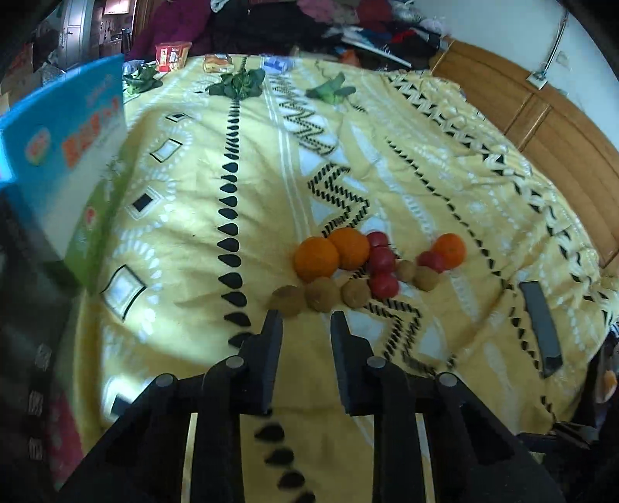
Question: Between the yellow patterned bedspread @ 387,163 and the surface at 370,128, how far is it in cm? Tell me briefly.
Answer: Estimated: 13.2 cm.

Question: Which of the surface at 300,103 and the yellow patterned bedspread @ 387,163 is at the greater distance from the camera? Tell me briefly.
Answer: That would be the surface at 300,103.

Question: Judging from the image, how far is the surface at 151,165 from the surface at 265,442 in cm? Tell me briefly.
Answer: Approximately 29.2 cm.

Question: Based on this photo, what's the distance between the surface at 300,103 and the surface at 207,312 in cm? Tell me briefly.
Answer: Roughly 49.7 cm.

Question: ok so the surface at 370,128 and the surface at 449,369, which one is further away from the camera in this shot
Tell me briefly.
Answer: It's the surface at 370,128.

